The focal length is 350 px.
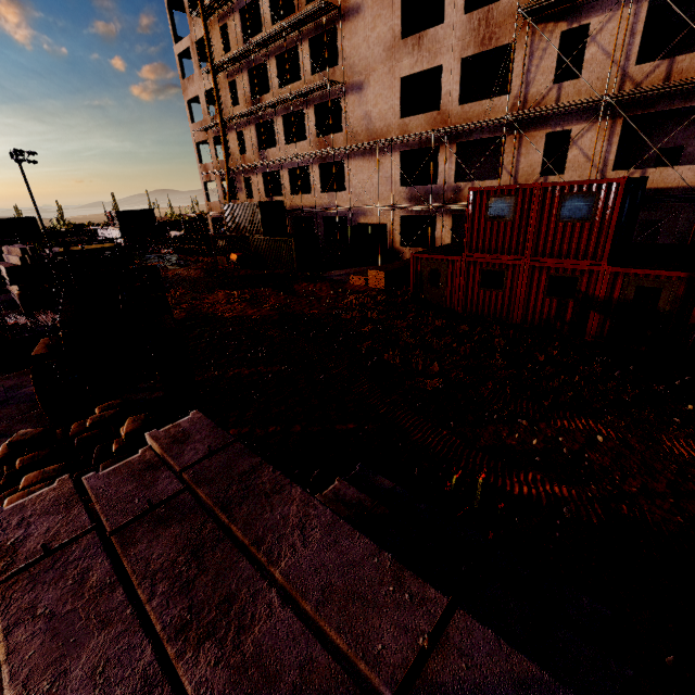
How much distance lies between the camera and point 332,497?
5.58 m

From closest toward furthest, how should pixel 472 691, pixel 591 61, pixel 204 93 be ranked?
pixel 472 691 → pixel 591 61 → pixel 204 93

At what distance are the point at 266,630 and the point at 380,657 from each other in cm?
63

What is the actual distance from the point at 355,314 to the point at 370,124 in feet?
52.3

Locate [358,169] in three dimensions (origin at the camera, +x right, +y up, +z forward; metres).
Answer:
(0.85, 13.20, 25.84)

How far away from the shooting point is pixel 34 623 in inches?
79.0

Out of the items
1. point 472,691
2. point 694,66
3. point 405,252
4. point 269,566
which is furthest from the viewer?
point 405,252

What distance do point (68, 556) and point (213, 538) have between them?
0.97 meters

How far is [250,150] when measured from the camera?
33406 mm

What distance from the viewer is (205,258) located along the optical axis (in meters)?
34.7

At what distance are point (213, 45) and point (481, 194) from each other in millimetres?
30496

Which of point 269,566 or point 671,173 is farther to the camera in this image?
point 671,173

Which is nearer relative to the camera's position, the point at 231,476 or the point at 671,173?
the point at 231,476

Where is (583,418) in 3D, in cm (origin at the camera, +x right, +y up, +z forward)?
(559, -168, 823)

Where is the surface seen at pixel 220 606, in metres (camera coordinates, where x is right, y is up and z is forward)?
(-0.74, -1.52, 2.04)

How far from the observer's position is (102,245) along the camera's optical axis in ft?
32.6

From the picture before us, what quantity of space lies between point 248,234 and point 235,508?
29558 mm

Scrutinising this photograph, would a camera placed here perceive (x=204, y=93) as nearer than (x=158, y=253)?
Yes

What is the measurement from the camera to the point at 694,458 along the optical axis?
691 cm

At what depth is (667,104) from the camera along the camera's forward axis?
1453cm

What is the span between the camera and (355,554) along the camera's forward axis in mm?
2281

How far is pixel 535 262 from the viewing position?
41.4 ft

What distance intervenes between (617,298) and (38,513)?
47.4 feet
